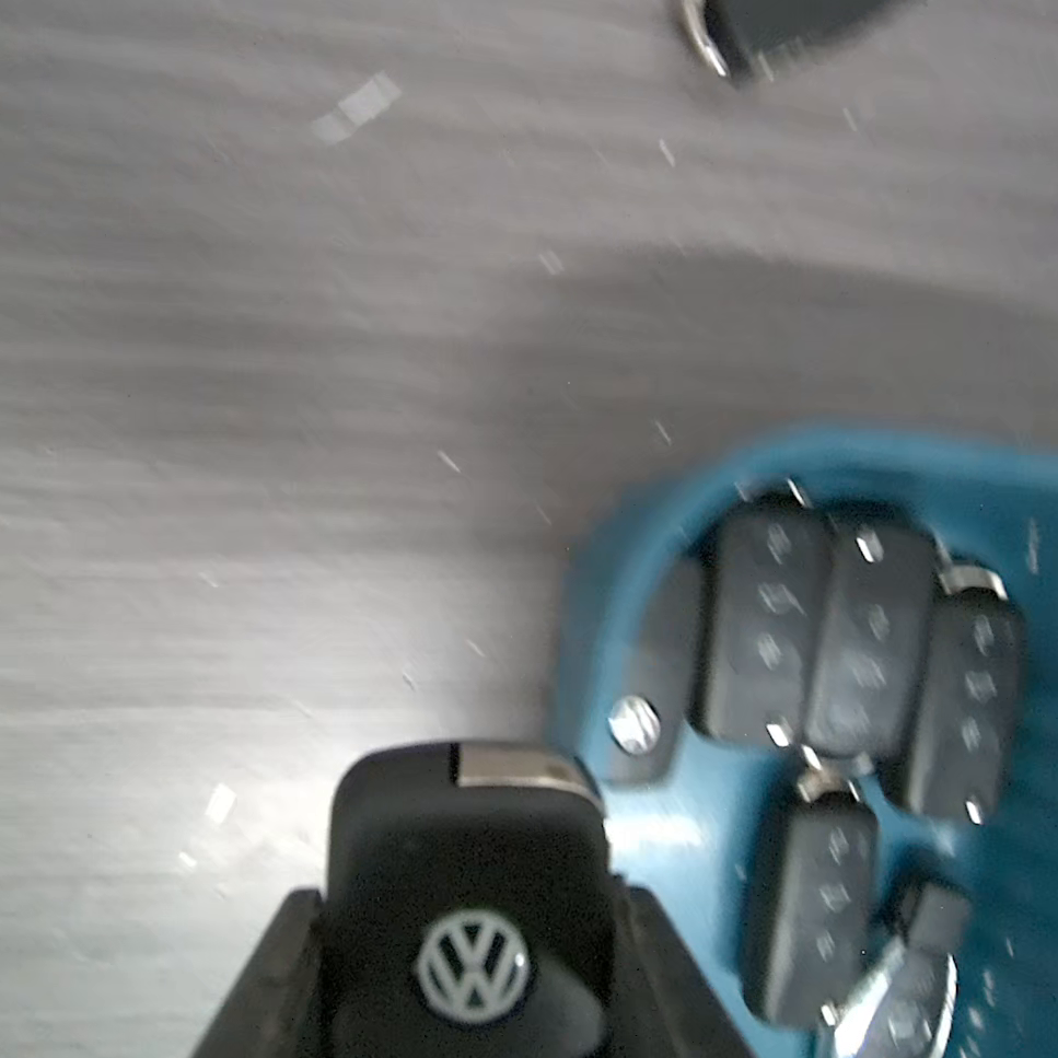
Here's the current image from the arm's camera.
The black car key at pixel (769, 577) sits 7 in from the camera.
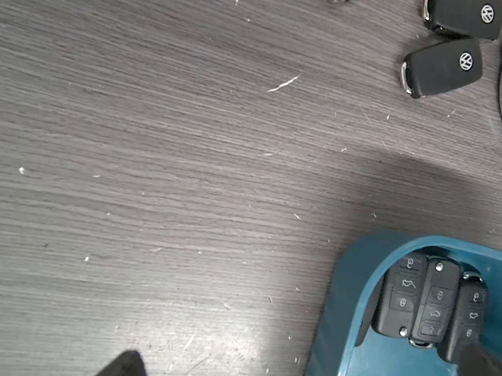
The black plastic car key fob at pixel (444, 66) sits 10 in from the camera.
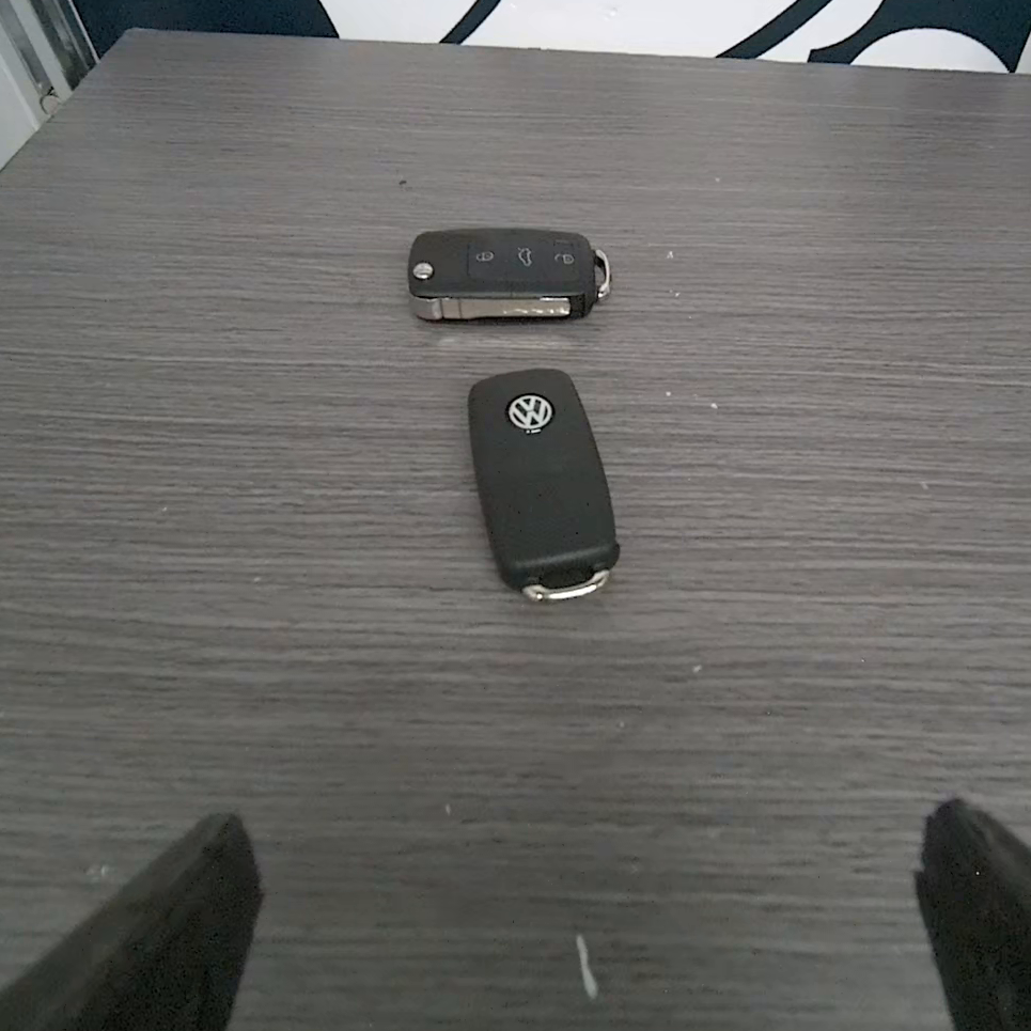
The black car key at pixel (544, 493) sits 7 in from the camera.
